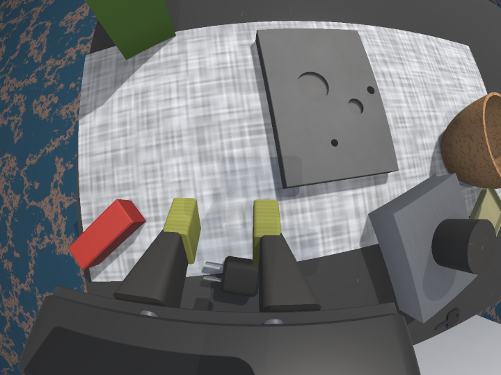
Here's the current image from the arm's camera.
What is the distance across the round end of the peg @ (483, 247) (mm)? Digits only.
45

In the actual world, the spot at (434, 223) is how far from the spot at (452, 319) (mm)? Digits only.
165

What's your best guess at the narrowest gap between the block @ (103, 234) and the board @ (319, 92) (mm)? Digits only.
126

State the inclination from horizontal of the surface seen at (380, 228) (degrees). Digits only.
90

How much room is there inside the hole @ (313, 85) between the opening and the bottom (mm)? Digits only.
4

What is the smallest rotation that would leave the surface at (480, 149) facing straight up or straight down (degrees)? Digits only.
89

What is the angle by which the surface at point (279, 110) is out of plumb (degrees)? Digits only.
90

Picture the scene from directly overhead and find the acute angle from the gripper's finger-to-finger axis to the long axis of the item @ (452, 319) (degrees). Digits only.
13

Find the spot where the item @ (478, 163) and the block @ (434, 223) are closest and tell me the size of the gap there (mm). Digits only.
20

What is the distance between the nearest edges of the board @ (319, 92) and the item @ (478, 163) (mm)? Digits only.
74

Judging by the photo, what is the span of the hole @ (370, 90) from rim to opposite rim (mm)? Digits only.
9

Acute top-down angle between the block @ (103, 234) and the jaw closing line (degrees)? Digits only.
42

